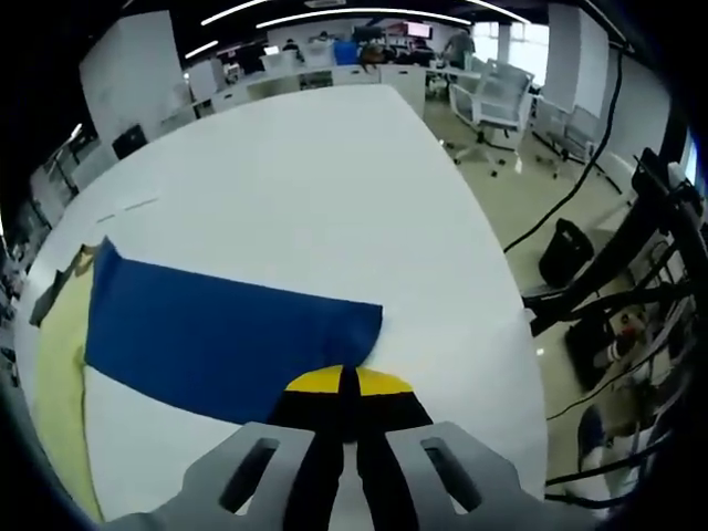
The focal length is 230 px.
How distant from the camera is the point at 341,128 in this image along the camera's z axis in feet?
1.110

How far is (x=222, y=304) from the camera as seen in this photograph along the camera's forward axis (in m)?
0.149

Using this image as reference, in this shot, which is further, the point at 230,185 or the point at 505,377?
the point at 230,185

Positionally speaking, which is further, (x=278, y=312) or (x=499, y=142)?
(x=499, y=142)

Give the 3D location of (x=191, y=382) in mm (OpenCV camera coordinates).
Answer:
(-104, 77, 114)

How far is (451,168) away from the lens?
0.243 meters

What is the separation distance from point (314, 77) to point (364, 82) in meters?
2.366

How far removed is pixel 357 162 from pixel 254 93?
2311mm

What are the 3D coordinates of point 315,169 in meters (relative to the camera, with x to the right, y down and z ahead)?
(-0.040, -0.111, 0.255)

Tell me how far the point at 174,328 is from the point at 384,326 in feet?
0.514

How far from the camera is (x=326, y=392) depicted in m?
0.083

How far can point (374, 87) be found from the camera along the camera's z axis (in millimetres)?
580

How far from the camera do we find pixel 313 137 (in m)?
0.323

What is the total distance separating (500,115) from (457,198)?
69.19 inches

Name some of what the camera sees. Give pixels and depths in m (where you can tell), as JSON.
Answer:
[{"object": "dark stand", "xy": [620, 250]}, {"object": "blue sleeve", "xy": [221, 332], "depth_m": 0.136}]

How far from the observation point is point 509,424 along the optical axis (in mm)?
88

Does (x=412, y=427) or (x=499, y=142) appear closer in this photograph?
(x=412, y=427)

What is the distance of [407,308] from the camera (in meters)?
0.143
